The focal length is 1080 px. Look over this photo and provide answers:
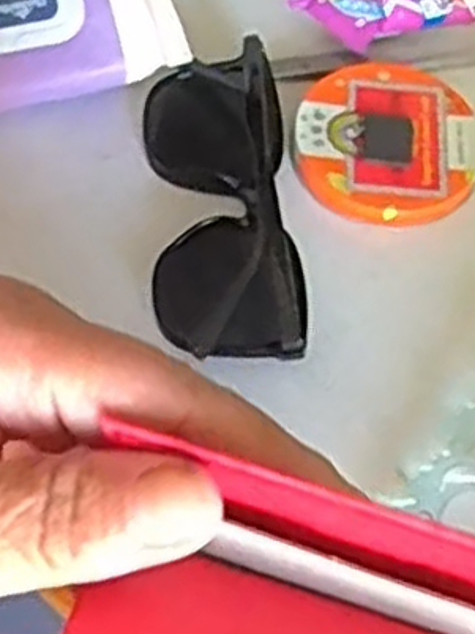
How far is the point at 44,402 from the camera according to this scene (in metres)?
0.18

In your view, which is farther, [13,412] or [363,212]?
[363,212]

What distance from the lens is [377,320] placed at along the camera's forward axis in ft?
1.32

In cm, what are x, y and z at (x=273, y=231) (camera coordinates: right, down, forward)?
(1.3, -3.1, 38.3)

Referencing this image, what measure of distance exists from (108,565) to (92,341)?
1.50 inches

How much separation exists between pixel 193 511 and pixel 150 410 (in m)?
0.02

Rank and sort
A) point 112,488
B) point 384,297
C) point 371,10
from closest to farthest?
point 112,488 → point 384,297 → point 371,10

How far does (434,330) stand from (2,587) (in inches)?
9.83

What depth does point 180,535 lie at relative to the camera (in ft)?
0.59

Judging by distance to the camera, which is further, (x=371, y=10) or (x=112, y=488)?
(x=371, y=10)

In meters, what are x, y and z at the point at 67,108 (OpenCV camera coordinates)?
(-0.069, -0.084, 0.430)

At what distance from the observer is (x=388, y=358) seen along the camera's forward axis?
0.40 metres

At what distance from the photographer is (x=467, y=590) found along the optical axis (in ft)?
0.61

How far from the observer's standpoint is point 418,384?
1.292 feet

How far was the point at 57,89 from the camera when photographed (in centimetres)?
40.6

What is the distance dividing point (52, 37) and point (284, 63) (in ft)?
0.34

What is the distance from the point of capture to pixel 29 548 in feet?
0.58

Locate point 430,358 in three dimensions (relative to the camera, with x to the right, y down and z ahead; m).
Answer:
(0.070, 0.015, 0.396)

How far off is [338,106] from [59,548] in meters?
0.29

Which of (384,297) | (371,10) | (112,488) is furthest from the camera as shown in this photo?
(371,10)

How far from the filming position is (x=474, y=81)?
1.489 ft

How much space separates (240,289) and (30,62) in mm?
118

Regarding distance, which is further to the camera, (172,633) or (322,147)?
(322,147)
